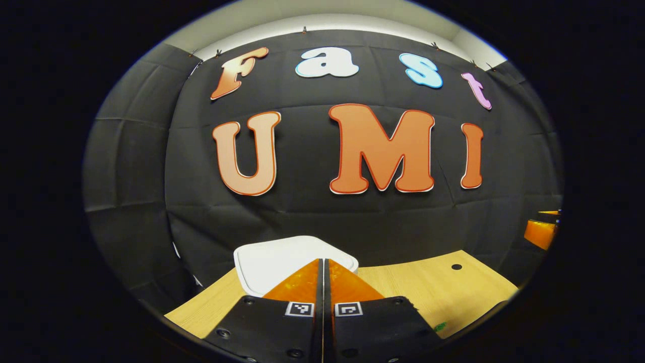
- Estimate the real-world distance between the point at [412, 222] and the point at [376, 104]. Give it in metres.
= 0.50
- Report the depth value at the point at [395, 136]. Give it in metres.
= 0.46
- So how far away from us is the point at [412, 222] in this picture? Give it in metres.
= 0.52
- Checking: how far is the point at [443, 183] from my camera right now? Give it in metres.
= 0.48
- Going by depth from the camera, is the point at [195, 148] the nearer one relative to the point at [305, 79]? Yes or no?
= No.
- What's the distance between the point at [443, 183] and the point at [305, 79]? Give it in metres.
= 0.68
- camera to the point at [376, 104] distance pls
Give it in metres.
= 0.46
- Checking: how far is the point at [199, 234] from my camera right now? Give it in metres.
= 0.61
